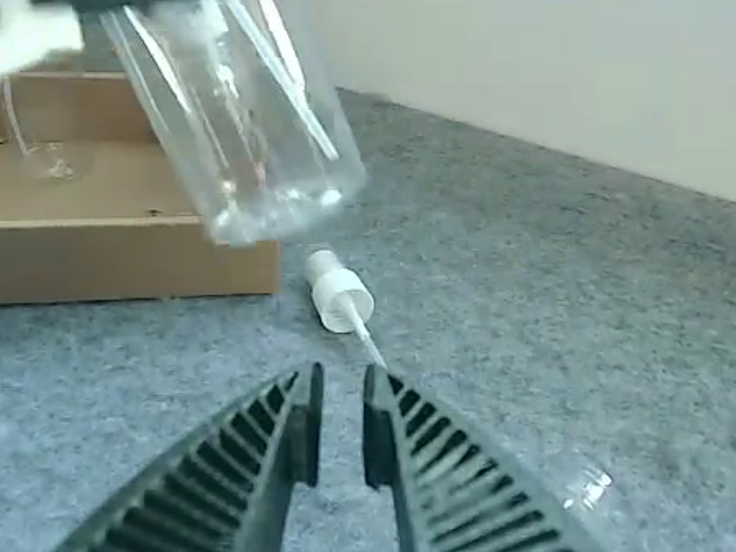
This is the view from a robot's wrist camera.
Input: Tell me how far into the scene the spot at (626, 510) sits, measured from the camera.
Output: Approximately 25.1 centimetres
Input: how much further is the spot at (553, 118) than the spot at (131, 547) from the cam
Output: Approximately 36.5 centimetres
Input: How far do you reckon the spot at (227, 452) is from the spot at (361, 547)?
Output: Approximately 13.9 centimetres
Input: Find the real distance, not the image one, between the spot at (348, 447) and the spot at (277, 405).
Output: Approximately 14.5 centimetres
Input: Could you check which is nearer to the camera, the spot at (277, 405) or the spot at (348, 447)?
Output: The spot at (277, 405)
